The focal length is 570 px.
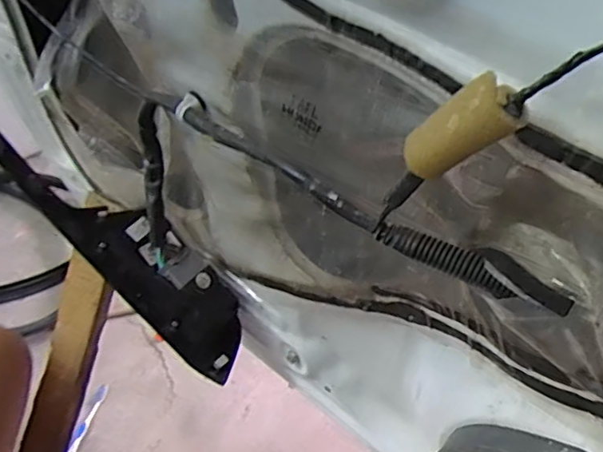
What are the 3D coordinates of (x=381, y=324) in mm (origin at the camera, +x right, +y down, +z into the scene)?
(66, 82, 472)

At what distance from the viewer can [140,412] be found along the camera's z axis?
1056mm

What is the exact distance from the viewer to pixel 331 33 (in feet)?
1.032

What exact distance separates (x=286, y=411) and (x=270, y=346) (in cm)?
47.5

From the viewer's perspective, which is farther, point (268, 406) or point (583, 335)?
point (268, 406)

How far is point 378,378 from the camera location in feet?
1.719

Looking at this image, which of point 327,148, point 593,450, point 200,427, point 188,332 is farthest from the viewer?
point 200,427

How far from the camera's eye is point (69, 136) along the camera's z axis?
0.685 meters

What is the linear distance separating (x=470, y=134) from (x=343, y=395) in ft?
1.295

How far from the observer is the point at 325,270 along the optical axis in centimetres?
46.6

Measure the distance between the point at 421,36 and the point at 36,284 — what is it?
121.4 centimetres

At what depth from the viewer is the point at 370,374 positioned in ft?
1.740

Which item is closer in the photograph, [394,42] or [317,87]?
[394,42]

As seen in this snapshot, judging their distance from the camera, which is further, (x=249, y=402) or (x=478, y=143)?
(x=249, y=402)

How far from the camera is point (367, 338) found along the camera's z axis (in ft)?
1.629

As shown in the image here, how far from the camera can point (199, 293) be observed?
1.775 feet

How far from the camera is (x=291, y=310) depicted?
0.528 metres

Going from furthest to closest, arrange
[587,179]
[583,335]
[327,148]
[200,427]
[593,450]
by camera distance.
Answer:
[200,427] > [327,148] > [593,450] > [583,335] > [587,179]

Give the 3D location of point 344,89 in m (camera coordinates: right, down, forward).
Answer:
(0.025, -0.080, 0.336)

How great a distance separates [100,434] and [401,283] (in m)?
0.810

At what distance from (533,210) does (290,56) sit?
173 millimetres

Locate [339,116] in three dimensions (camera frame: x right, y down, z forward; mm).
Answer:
(24, -68, 354)

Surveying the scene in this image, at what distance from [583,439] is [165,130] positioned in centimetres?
40.6
